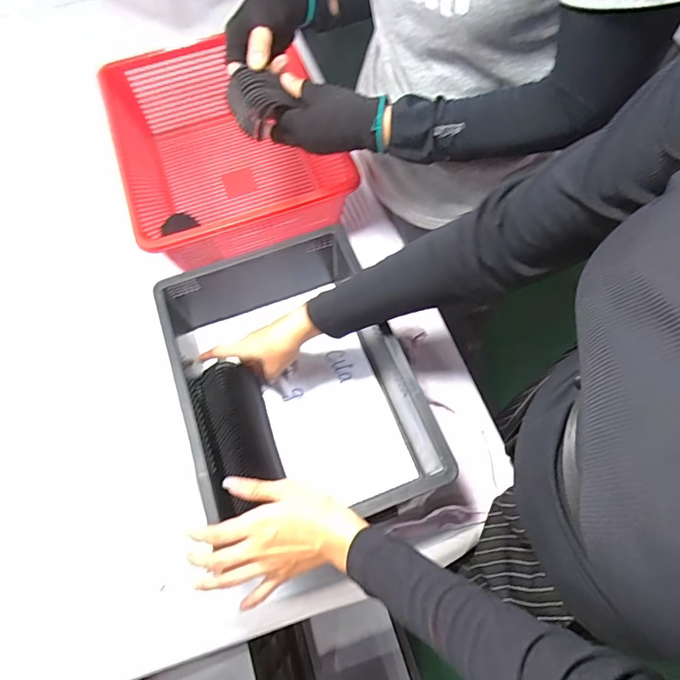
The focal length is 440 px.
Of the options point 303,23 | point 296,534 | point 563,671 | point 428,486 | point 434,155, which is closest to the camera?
point 563,671

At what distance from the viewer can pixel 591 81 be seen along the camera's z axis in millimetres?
405

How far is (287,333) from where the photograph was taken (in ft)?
1.621

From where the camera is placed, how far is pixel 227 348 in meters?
0.543

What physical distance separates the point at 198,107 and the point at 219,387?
0.542 m

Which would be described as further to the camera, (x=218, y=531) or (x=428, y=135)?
(x=428, y=135)

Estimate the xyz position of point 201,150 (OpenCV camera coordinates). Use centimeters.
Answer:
(-25.3, -34.5, 81.1)

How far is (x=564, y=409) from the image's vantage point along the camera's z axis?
1.236 ft

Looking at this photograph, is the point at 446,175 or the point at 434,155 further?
the point at 446,175

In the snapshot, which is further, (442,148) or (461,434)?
(461,434)

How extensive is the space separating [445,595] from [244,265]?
0.416 meters

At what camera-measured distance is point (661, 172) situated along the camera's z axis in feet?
0.845

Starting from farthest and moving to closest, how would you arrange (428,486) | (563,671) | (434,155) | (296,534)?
(434,155)
(428,486)
(296,534)
(563,671)

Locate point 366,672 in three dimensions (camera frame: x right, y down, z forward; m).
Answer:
(0.063, 0.788, 1.054)

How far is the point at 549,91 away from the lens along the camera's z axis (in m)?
0.423

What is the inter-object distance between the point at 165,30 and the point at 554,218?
1.213m

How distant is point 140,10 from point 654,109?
1.241m

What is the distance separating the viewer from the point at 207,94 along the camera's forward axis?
2.580 ft

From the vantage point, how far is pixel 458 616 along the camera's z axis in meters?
0.309

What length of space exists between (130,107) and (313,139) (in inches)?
17.64

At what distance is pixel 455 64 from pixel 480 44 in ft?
0.138

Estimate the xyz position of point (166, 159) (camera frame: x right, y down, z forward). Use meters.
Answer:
(-0.313, -0.325, 0.802)

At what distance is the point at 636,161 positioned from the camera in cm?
26.6
